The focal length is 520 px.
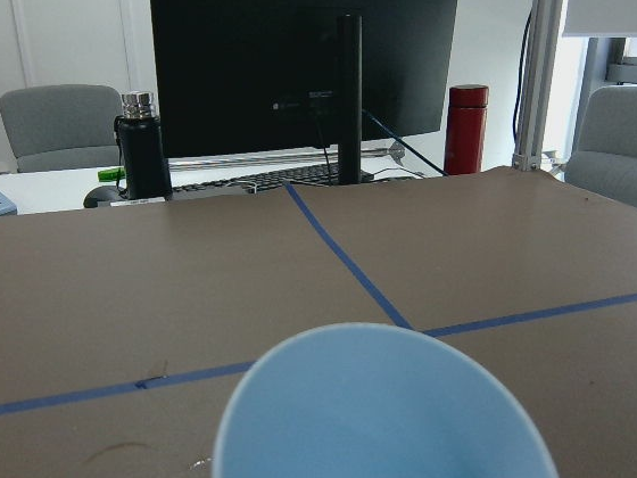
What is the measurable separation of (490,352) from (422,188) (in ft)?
1.311

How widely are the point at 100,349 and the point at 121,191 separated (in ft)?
2.238

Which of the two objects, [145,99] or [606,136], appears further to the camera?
[606,136]

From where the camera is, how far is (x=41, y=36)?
2166 millimetres

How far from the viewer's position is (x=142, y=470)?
0.271 meters

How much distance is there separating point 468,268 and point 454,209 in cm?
17.3

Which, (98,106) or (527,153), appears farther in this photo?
(98,106)

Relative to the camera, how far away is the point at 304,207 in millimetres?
667

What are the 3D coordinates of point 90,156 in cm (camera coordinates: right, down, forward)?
(-91.5, -33.1, 209.5)

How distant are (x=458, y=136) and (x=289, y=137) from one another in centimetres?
28.5

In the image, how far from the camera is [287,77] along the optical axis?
32.19 inches

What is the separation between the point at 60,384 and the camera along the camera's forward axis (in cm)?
33.7

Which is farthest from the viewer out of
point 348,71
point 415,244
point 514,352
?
point 348,71

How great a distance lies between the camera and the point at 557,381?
0.338 meters

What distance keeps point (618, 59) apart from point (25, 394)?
2.532 m

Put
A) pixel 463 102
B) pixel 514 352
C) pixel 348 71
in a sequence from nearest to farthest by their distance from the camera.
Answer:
pixel 514 352 → pixel 348 71 → pixel 463 102

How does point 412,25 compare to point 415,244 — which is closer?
point 415,244

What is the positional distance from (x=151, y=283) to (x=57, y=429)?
0.185 meters

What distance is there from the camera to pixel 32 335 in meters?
0.393

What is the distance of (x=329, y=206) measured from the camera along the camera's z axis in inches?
26.25

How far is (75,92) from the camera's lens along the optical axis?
2034mm

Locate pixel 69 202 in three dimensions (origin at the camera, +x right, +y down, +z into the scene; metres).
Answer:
(-0.487, -0.073, 1.024)

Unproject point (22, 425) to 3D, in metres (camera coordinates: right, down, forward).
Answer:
(-0.171, 0.107, 0.302)
